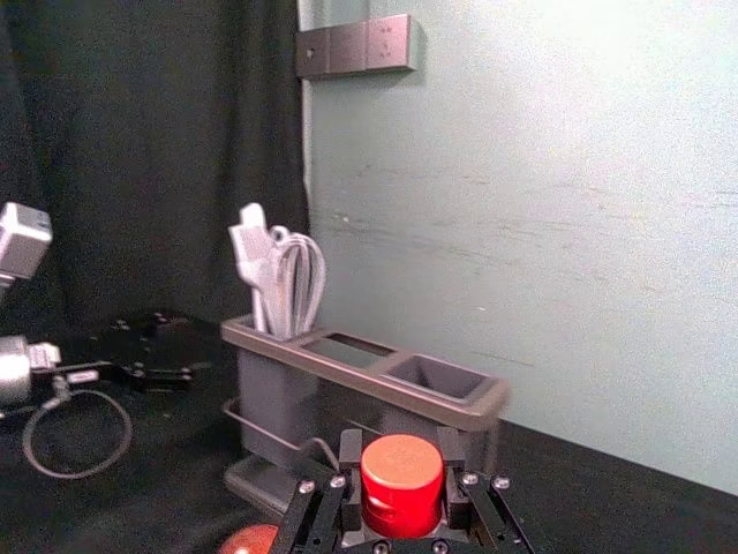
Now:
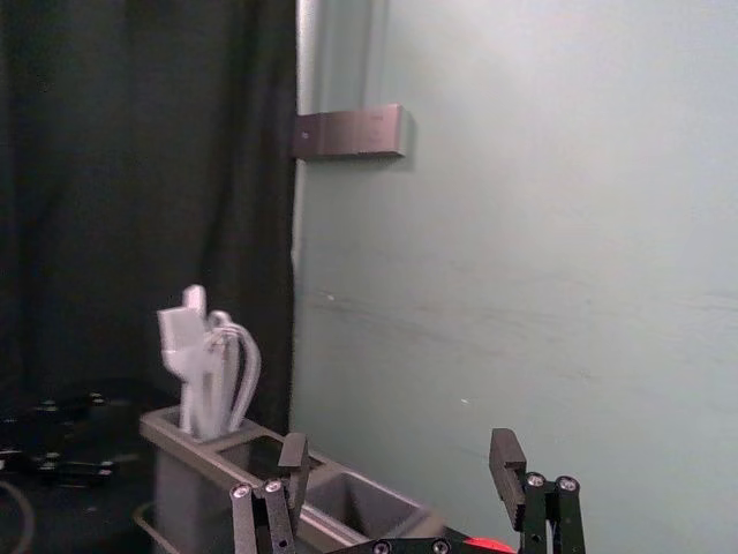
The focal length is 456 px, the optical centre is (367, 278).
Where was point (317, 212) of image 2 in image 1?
[327, 134]
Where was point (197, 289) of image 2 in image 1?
[255, 206]
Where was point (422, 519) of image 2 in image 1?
[494, 384]
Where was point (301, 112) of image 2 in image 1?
[303, 28]
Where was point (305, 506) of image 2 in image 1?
[394, 379]
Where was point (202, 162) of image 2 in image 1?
[208, 86]
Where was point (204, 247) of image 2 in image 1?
[218, 175]
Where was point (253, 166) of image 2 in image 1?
[259, 89]
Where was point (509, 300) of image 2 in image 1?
[523, 211]
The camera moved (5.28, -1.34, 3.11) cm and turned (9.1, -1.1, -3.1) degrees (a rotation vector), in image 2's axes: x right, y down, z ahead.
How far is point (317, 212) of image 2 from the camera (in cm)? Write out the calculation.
Match in image 1: (327, 134)
Lens distortion: small
Without the rotation = (327, 134) rotated by (-9.1, 1.1, 3.1) degrees = (343, 209)
Disparity in x = 343 - 317 = 26 px
Pixels from centre = 343 - 367 = -24 px
Depth = (focal length * move right - pixels from centre * move ahead) / disparity = (456 * 5.28 - (-24) * 3.11) / 26 = (2407.68 - (-74.64)) / 26 = 2482.32 / 26 = 95.5 cm
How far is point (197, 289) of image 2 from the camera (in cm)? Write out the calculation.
Match in image 1: (255, 206)
Lens distortion: small
Without the rotation = (255, 206) rotated by (-9.1, 1.1, 3.1) degrees = (268, 274)
Disparity in x = 268 - 197 = 71 px
Pixels from centre = 268 - 367 = -99 px
Depth = (focal length * move right - pixels from centre * move ahead) / disparity = (456 * 5.28 - (-99) * 3.11) / 71 = (2407.68 - (-307.89)) / 71 = 2715.57 / 71 = 38.2 cm
